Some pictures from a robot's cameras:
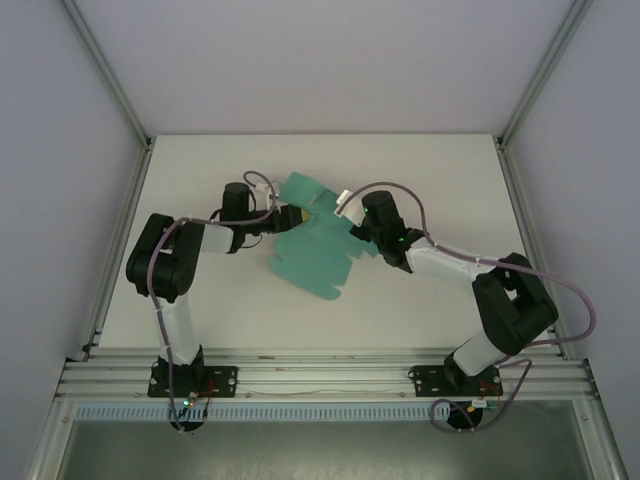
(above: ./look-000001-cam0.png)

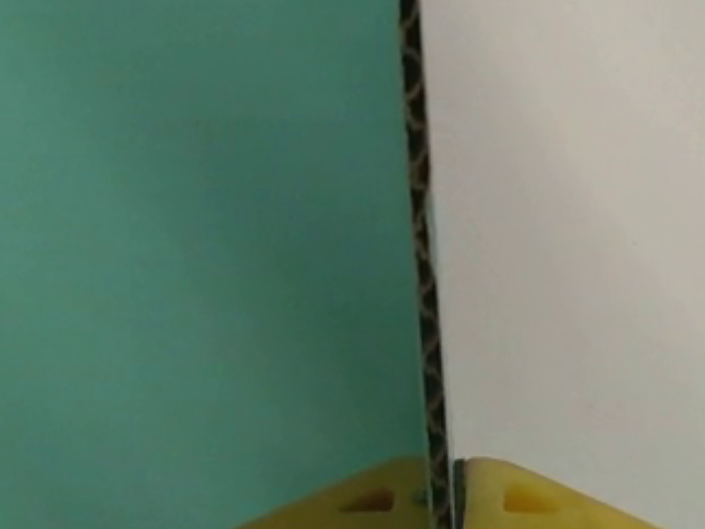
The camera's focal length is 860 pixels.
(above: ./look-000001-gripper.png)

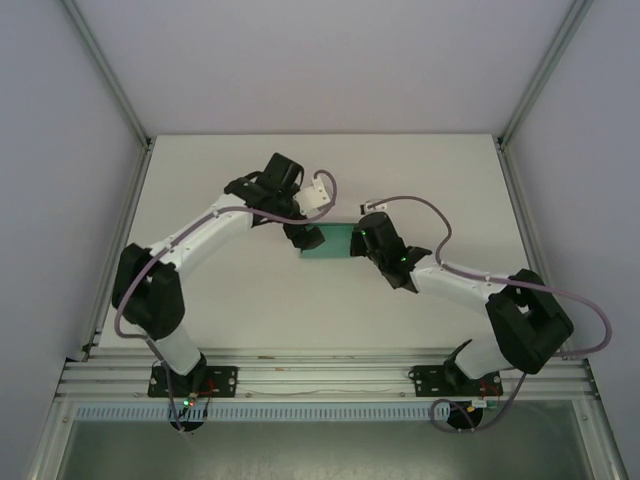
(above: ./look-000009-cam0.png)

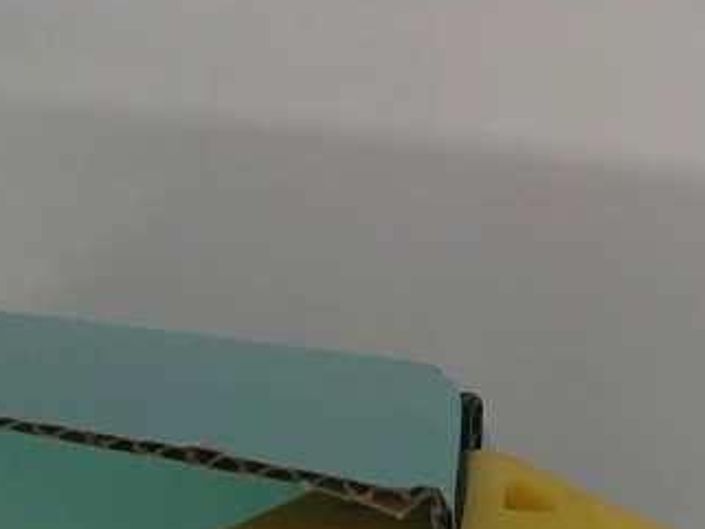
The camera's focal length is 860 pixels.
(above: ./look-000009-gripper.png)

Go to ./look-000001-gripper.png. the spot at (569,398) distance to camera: 27.9 cm
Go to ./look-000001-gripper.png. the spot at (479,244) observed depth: 27.6 cm
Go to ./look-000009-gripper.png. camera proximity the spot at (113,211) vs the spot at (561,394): The spot at (561,394)
